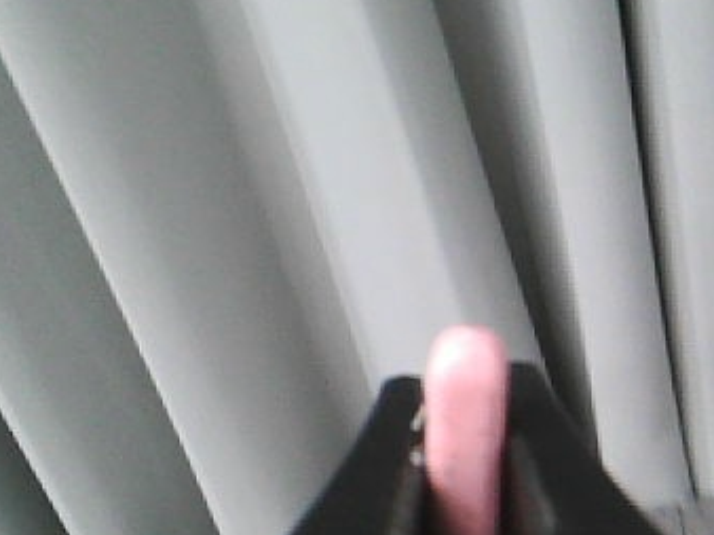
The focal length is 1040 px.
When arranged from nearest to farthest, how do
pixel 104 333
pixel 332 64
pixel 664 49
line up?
pixel 664 49 → pixel 332 64 → pixel 104 333

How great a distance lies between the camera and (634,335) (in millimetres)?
449

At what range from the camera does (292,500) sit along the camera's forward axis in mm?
544

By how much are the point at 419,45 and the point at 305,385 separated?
0.20m

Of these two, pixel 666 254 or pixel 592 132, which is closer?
pixel 592 132

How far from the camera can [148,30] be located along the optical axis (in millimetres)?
434

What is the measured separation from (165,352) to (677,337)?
0.23 metres

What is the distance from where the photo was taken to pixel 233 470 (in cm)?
52.9

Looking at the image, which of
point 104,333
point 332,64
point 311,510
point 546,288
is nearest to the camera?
point 311,510

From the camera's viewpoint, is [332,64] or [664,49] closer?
[664,49]

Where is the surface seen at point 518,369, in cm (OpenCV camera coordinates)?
(1.7, 1.1, 11.3)

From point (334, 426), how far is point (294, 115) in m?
0.18

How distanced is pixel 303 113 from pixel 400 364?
0.434 ft

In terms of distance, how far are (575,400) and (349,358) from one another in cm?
11.2

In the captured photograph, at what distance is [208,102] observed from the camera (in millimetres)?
461

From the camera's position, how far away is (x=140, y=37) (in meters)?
0.43

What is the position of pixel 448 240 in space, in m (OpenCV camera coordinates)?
(0.038, -0.011, 0.435)

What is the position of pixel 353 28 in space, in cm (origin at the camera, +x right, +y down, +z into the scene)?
(-0.2, -9.1, 39.3)

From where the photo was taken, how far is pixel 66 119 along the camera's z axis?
0.44 metres

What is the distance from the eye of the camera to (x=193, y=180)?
0.47 metres

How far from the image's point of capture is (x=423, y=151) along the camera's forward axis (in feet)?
1.36

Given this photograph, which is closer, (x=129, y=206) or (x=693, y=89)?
(x=693, y=89)

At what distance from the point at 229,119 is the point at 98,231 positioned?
7.4 cm
